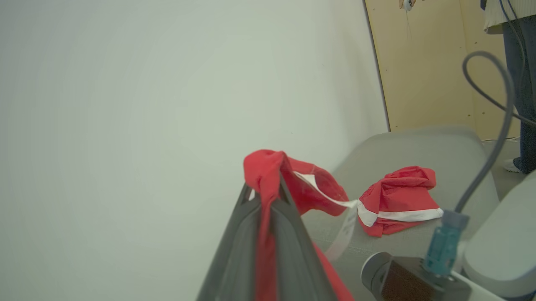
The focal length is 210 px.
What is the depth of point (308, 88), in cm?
86.8
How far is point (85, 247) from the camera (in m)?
0.361
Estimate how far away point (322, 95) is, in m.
0.939
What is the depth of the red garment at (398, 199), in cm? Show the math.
Real size ≈ 17.3 cm
Edge pixels: (358, 214), (427, 190)
Size in the image = √((427 - 358)² + (214 - 190)²) = 73 px
Depth = focal length × real size / size in the image = 210 × 17.3 / 73 = 49.8 cm
